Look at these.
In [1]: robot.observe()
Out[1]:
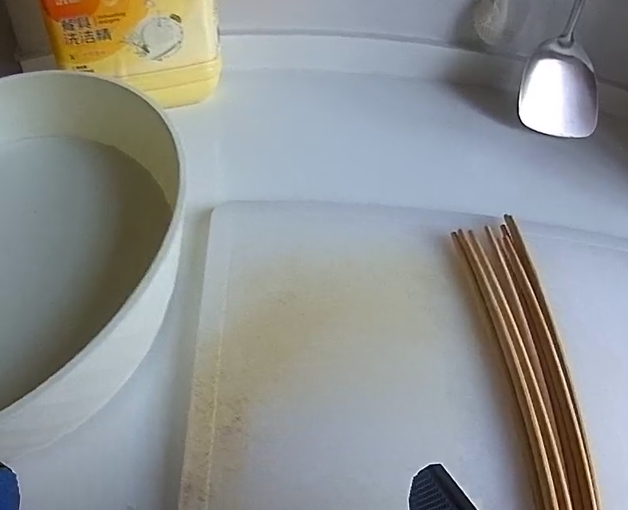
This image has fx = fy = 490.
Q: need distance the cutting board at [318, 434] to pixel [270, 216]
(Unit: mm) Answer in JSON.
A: {"answer_mm": 147}
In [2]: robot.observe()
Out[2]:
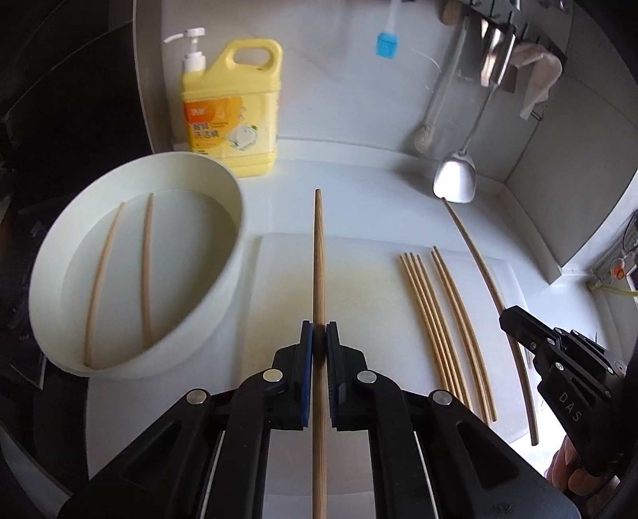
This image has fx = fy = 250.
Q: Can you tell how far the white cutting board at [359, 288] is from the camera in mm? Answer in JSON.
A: {"answer_mm": 258}
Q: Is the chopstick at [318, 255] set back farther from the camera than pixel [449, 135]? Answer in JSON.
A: {"answer": false}
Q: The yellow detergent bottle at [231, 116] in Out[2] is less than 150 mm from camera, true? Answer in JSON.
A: {"answer": false}
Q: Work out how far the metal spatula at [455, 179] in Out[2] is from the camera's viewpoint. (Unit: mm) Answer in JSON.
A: {"answer_mm": 370}
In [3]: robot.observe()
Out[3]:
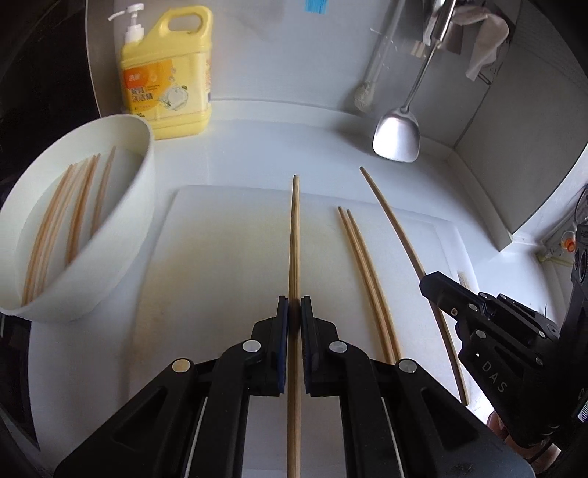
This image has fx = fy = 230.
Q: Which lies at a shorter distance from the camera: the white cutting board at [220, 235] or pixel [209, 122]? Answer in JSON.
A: {"answer": "white cutting board at [220, 235]"}
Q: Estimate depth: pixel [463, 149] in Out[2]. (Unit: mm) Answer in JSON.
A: {"answer_mm": 343}
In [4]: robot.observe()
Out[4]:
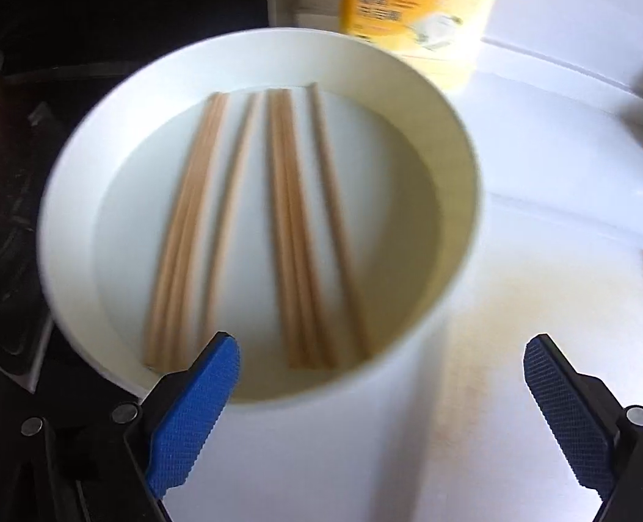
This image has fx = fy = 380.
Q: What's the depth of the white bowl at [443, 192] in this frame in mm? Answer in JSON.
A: {"answer_mm": 252}
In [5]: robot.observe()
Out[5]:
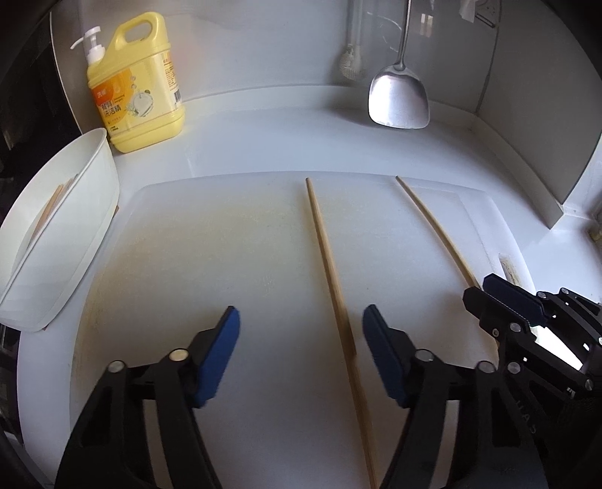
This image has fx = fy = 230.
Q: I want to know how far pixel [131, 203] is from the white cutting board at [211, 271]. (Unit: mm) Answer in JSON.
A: {"answer_mm": 139}
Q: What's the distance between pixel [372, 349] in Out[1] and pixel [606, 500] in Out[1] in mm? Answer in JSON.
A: {"answer_mm": 169}
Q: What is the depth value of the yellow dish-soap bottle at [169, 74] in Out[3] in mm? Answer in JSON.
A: {"answer_mm": 204}
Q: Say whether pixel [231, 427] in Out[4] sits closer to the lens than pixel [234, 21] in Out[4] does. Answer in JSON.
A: {"answer": true}
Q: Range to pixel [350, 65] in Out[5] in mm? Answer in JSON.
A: {"answer_mm": 258}
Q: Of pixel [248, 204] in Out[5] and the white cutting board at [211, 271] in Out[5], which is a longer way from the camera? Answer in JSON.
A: {"answer": "pixel [248, 204] in Out[5]"}
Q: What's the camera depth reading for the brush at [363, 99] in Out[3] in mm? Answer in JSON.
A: {"answer_mm": 327}
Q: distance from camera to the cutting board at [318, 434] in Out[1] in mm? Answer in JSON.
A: {"answer_mm": 231}
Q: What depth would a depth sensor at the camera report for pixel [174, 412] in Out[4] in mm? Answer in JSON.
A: {"answer_mm": 76}
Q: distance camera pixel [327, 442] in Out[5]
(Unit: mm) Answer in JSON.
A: {"answer_mm": 86}
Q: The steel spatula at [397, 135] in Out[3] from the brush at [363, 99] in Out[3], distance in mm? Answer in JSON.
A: {"answer_mm": 91}
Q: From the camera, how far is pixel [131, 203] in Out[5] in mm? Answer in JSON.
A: {"answer_mm": 188}
